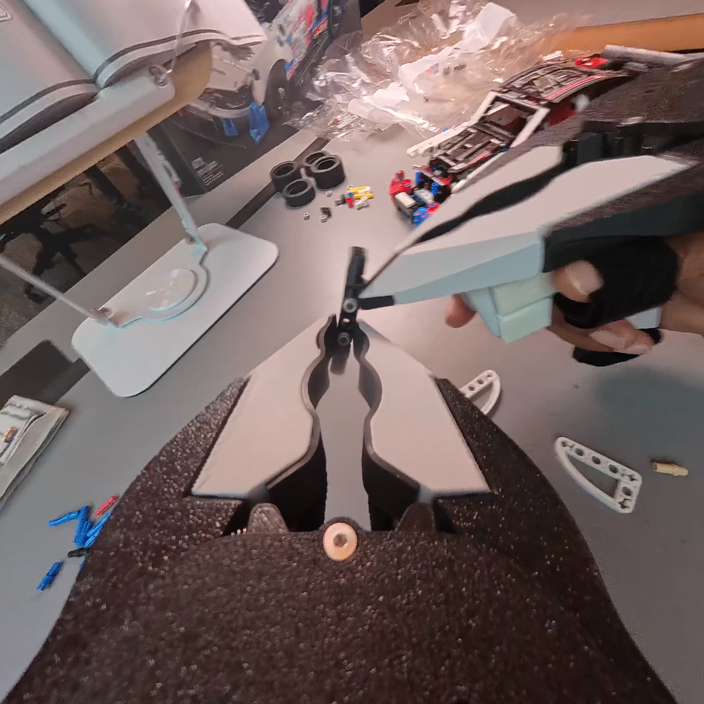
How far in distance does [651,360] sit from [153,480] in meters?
0.270

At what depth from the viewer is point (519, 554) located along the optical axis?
0.054 metres

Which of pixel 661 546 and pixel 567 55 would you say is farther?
pixel 567 55

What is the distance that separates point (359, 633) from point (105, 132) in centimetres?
30.6

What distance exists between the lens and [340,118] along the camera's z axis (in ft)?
1.546

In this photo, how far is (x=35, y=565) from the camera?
0.214 m

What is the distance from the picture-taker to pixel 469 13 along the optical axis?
0.425 meters

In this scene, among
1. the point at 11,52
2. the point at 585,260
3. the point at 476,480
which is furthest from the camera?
the point at 11,52

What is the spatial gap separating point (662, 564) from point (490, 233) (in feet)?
0.591

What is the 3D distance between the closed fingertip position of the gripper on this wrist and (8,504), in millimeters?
333

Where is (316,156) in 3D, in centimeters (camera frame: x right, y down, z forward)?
(-5.1, -28.4, 42.9)

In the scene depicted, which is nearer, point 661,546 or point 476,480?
point 476,480

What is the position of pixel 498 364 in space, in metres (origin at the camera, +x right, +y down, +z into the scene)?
(0.106, 0.009, 0.214)

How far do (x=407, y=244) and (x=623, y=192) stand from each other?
0.065m

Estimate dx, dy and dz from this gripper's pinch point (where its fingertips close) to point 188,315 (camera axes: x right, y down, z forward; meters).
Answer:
(-0.176, -0.025, 0.165)

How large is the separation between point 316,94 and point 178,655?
2.028ft

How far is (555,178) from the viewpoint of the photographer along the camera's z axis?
0.114 m

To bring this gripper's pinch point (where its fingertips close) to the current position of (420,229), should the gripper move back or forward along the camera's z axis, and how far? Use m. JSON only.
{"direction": "back", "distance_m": 0.030}

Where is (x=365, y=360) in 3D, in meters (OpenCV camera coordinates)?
(0.005, 0.003, 0.105)

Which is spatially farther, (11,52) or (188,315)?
(188,315)

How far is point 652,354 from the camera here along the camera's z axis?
193mm

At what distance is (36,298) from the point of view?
1.798 metres

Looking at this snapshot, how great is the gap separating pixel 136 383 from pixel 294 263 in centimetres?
19.6

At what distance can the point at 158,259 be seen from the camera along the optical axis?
0.389m

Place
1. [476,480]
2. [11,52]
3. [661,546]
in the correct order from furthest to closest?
[11,52], [661,546], [476,480]

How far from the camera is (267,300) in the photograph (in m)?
0.306

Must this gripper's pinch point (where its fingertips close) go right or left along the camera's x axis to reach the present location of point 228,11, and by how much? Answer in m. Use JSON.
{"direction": "left", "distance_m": 0.120}
